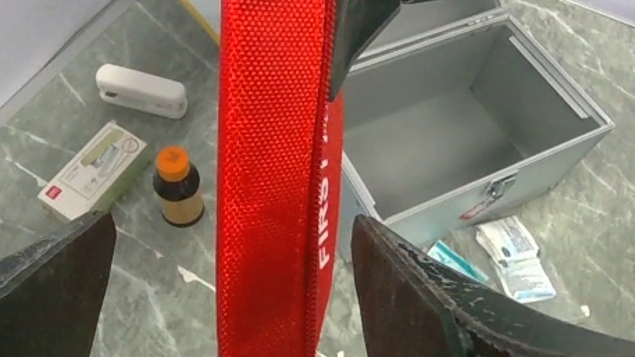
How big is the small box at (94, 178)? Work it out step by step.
Real size ≈ 11.1 cm
Opposite edges: (59, 215), (136, 137)
Apparent size = √((136 − 59)² + (215 − 137)²) = 110 px
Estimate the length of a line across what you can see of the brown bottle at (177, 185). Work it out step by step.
Real size ≈ 4.1 cm
Opposite edges: (155, 189), (199, 183)
Apparent size = √((199 − 155)² + (189 − 183)²) = 44 px
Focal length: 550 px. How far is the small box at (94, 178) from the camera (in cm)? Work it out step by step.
Distance = focal length × real size / apparent size = 550 × 11.1 / 110 = 55.5 cm
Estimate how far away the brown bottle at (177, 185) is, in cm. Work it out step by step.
Distance = focal length × real size / apparent size = 550 × 4.1 / 44 = 51.2 cm
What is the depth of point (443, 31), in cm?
55.2
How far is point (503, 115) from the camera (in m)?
0.616
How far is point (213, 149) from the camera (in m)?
0.613
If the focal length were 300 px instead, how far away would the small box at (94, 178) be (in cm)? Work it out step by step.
Distance = focal length × real size / apparent size = 300 × 11.1 / 110 = 30.3 cm
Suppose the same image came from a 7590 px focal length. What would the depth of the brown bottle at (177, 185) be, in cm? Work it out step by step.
Distance = focal length × real size / apparent size = 7590 × 4.1 / 44 = 707.2 cm
